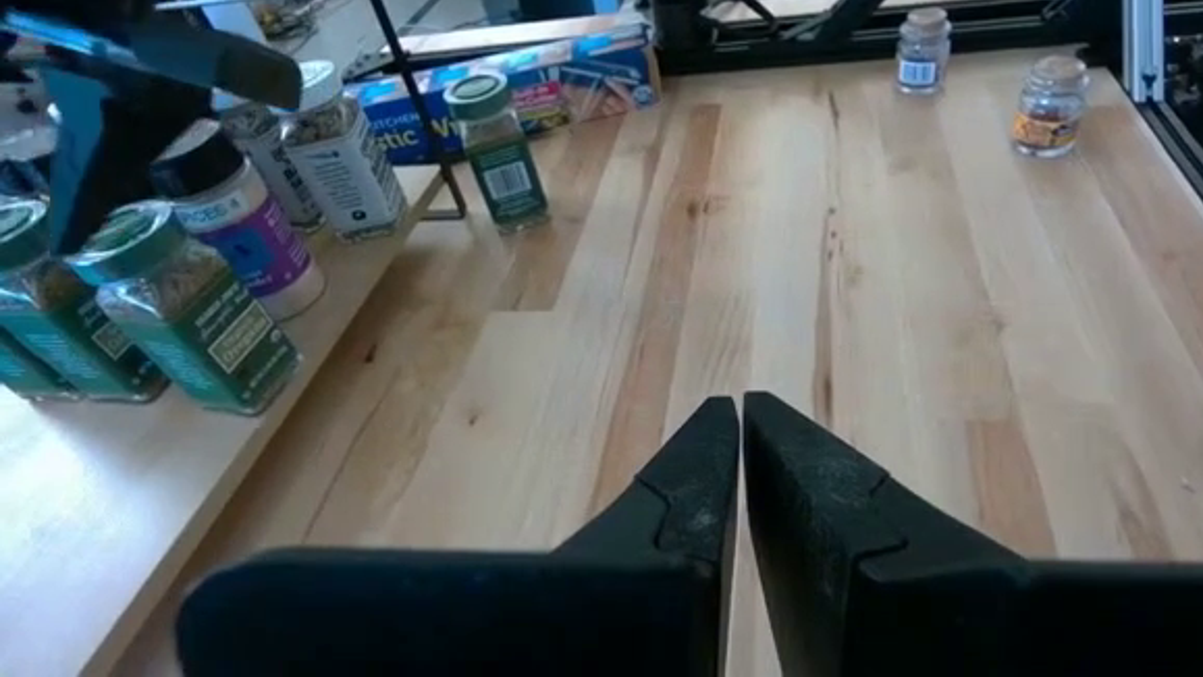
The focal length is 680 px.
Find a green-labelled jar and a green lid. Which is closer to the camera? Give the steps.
Green-labelled jar: pixel (52, 316), depth ≈ 31.9 cm
Green lid: pixel (140, 237), depth ≈ 28.0 cm
Compare the depths: 28.0 < 31.9
Answer: green lid
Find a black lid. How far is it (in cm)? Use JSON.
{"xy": [200, 160], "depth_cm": 33.6}
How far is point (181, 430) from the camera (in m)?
0.346
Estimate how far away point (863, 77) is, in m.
0.603
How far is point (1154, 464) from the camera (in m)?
0.299
